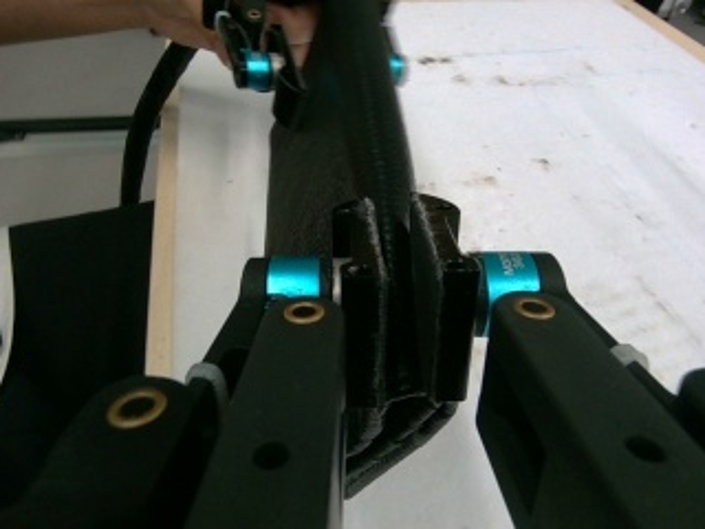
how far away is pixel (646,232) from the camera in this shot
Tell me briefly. 30.4 cm from the camera.
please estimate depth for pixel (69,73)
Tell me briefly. 157.0 cm or so.
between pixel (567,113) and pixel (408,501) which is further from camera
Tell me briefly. My answer is pixel (567,113).
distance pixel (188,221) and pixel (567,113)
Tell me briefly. It's about 31.4 cm.
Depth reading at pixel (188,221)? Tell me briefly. Looks like 29.0 cm.
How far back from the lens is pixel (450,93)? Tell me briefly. About 40.6 cm from the camera.
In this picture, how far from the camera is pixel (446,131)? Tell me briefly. It's roughly 36.9 cm from the lens.
